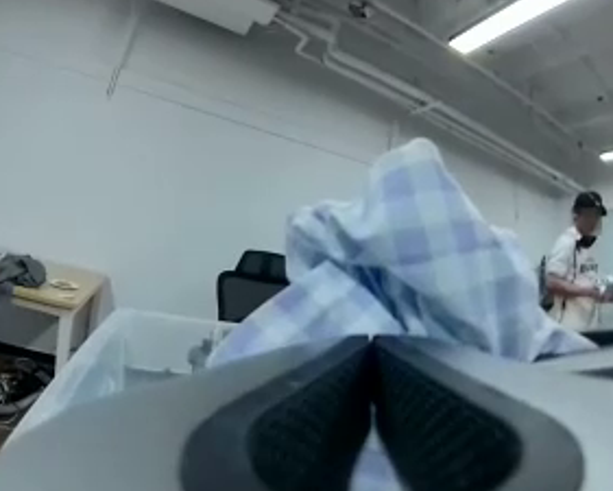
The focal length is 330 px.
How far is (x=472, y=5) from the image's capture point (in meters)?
2.239

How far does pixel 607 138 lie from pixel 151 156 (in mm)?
6051

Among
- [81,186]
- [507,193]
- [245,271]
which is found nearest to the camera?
[245,271]

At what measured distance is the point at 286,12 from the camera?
2114 millimetres

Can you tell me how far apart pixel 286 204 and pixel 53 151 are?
1850mm

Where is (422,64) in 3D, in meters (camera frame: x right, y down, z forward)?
(1.239, -1.958, 3.057)

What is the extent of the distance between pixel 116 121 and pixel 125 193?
54.4cm

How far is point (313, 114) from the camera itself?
2.852 m

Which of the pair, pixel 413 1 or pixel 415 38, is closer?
pixel 413 1

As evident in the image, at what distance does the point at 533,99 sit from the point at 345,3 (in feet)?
10.318

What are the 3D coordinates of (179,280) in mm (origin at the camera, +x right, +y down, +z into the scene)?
(-956, 281, 2515)

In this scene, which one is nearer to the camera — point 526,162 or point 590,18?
point 590,18

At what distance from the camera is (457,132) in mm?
3218

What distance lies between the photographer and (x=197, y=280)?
256.8 centimetres

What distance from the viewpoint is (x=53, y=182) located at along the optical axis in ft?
6.882

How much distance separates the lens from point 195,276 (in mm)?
2564

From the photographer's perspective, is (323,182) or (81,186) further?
(323,182)

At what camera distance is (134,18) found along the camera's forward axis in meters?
2.158

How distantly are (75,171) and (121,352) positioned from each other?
2.327 metres

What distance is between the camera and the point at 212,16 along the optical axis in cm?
217.1

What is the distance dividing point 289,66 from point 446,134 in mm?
2042

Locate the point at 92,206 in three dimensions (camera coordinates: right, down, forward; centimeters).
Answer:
(-155.0, -22.3, 222.8)

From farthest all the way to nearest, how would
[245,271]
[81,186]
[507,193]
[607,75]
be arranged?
1. [507,193]
2. [607,75]
3. [81,186]
4. [245,271]
